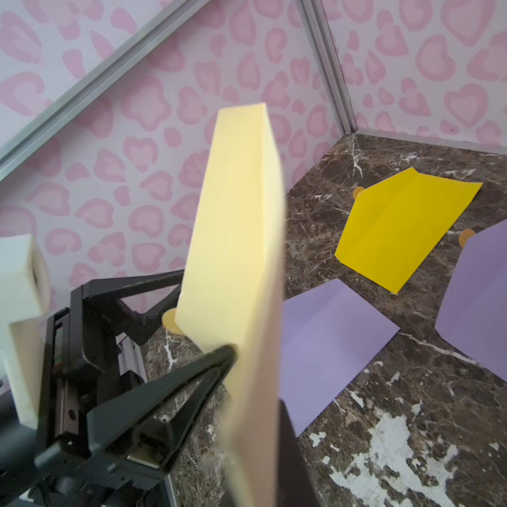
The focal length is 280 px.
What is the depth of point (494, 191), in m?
0.431
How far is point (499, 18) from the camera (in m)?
0.382
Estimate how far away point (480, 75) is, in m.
0.444
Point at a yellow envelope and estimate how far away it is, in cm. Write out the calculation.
Location: (405, 212)
Edges: (356, 271), (432, 175)
Span in the image = sqrt((432 - 356)^2 + (271 - 175)^2) = 122 px
Physical span ≈ 21.2 cm
Depth = focal length * physical span / span in the image = 280 * 21.2 / 122 = 48.7 cm
